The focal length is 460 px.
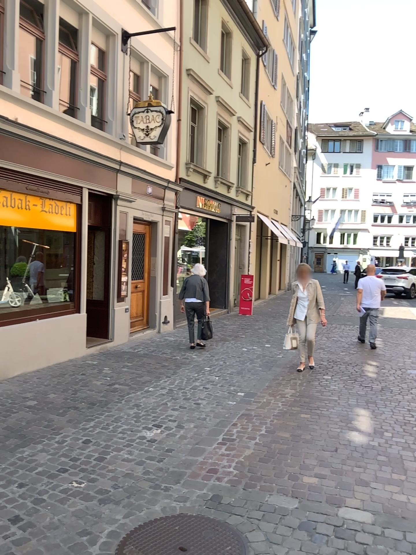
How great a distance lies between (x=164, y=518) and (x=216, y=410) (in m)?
2.08

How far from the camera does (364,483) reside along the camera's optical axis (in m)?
3.33

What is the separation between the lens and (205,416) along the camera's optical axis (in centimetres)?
470

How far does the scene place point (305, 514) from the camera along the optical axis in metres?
2.92

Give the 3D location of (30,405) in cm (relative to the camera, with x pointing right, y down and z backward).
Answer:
(-182, 132, -472)

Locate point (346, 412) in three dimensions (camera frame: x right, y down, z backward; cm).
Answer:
(146, 144, -491)

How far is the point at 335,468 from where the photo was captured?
3.56 metres

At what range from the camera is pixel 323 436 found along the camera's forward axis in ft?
13.9

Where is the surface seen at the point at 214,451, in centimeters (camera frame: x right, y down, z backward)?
(5, 146, -386)

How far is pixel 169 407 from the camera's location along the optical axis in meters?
4.92

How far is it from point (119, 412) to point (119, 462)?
113cm

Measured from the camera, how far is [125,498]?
121 inches

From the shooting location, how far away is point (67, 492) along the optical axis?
3.10 metres

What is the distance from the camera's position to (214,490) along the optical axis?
321cm
